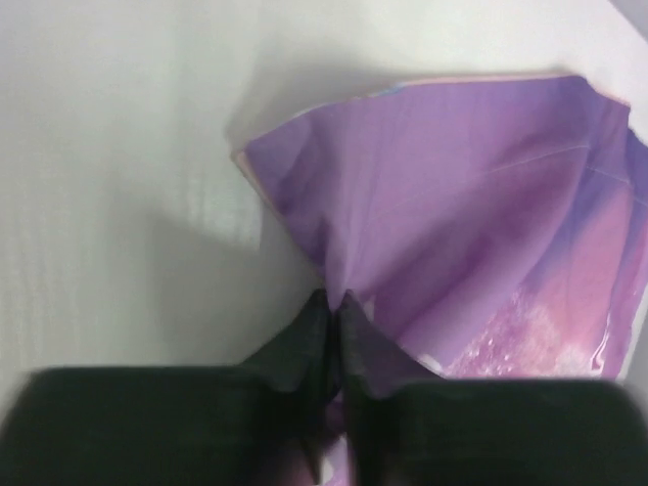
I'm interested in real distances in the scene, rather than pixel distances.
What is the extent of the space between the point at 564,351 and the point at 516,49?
0.689 feet

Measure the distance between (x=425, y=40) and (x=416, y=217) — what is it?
2.68 inches

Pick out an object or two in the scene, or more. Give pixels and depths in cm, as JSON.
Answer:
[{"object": "cloth", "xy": [458, 203], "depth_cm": 18.2}]

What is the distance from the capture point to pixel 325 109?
129mm

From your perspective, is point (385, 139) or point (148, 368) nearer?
point (148, 368)

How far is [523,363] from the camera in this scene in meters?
0.25

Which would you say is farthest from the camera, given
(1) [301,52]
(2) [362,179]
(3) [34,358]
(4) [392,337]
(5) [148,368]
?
(4) [392,337]

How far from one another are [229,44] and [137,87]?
27 millimetres

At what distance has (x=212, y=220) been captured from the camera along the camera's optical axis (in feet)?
0.37

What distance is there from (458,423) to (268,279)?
0.339ft

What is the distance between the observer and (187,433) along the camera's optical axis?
0.101 feet

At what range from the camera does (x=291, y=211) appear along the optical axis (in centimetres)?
13.0

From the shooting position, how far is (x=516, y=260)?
0.651 ft

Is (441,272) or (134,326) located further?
(441,272)

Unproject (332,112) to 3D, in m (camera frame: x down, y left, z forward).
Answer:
(-0.043, -0.003, 0.131)

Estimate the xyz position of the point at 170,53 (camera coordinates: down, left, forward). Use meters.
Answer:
(-0.046, 0.037, 0.097)

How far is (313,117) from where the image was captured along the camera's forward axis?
0.13 m

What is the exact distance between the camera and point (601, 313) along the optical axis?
0.30 meters
